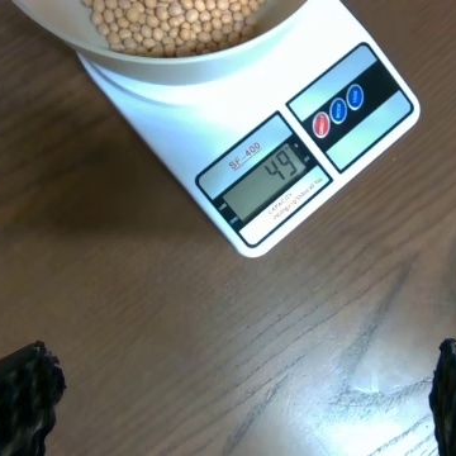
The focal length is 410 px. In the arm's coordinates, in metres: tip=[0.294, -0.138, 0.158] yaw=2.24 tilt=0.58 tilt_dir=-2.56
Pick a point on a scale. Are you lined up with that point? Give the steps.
Scale: at (247, 127)
Spot straight below the gripper: (231, 314)
Gap right in the image ≈ 0.007 m
Gap up in the image ≈ 0.113 m
Image right, in the arm's axes = (cos(yaw), sin(yaw)) = (cos(2.24), sin(2.24)) = (-0.620, 0.784)
Image up, in the arm's axes = (-sin(yaw), cos(yaw)) = (-0.784, -0.620)
Move = gap right × image right + gap up × image up = 0.007 × (-0.620, 0.784) + 0.113 × (-0.784, -0.620) = (-0.093, -0.065) m
New position = tip + move = (0.294, -0.138) + (-0.093, -0.065) = (0.201, -0.203) m
Length of the move = √((-0.093)² + (-0.065)²) = 0.113 m
Lined up (within 0.02 m)? 0.113 ≥ 0.02, so no
